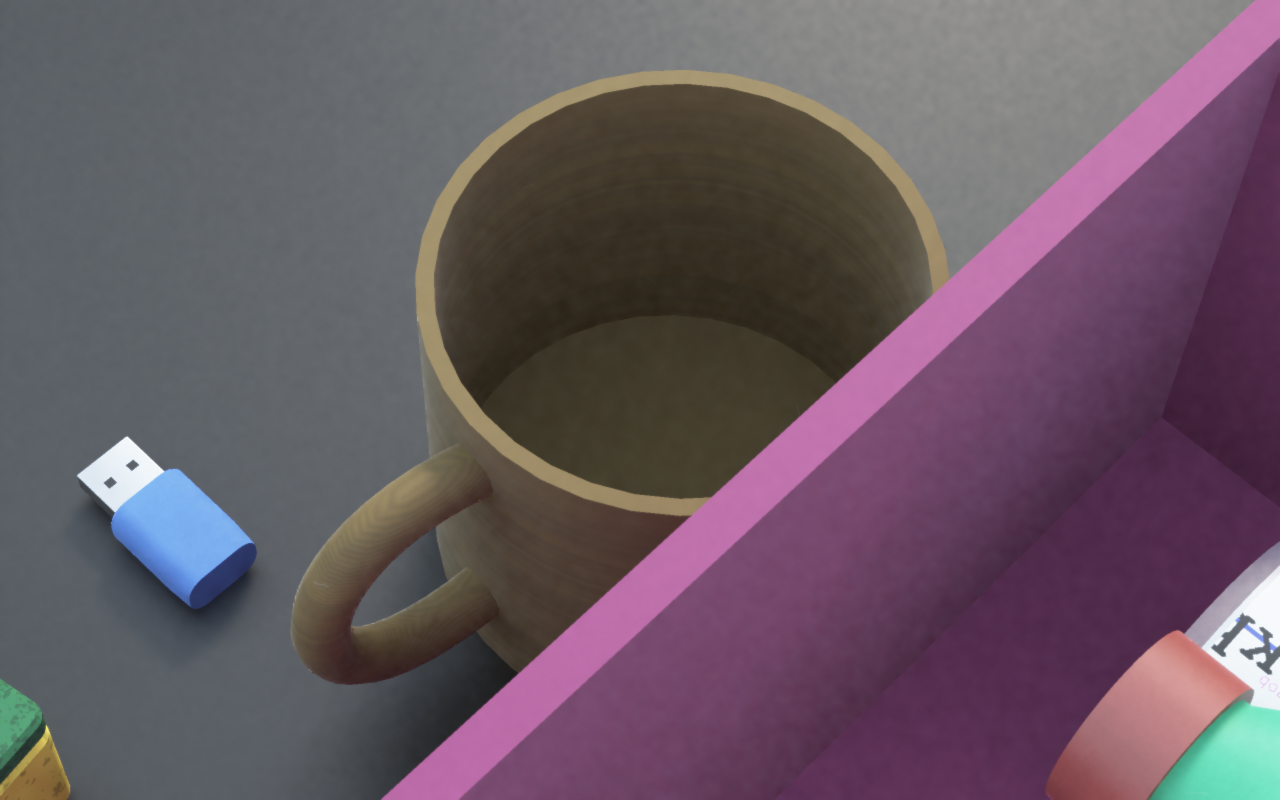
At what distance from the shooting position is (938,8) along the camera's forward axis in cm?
58.6

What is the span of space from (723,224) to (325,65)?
108 mm

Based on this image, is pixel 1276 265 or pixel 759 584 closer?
pixel 759 584

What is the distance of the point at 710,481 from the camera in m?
0.52

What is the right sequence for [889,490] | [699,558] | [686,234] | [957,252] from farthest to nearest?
[957,252]
[686,234]
[889,490]
[699,558]

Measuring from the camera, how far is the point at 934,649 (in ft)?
1.66

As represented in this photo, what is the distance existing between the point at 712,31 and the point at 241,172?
0.333ft

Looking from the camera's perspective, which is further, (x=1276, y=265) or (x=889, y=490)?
(x=1276, y=265)

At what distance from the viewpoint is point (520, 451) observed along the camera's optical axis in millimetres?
441

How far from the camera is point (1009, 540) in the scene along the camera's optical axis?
0.50m

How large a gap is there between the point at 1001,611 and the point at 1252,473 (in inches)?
2.17

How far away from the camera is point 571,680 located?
14.62 inches

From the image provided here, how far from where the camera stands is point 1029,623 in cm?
50.8

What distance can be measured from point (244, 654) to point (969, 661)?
0.427 ft

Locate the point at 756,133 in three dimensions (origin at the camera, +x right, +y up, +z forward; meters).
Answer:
(0.020, 0.046, 0.487)

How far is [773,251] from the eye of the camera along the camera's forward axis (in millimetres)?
514

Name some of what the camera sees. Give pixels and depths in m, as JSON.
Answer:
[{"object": "plug", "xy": [168, 524], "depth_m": 0.507}]

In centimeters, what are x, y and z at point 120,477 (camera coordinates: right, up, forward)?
(-9.5, -1.4, 51.6)
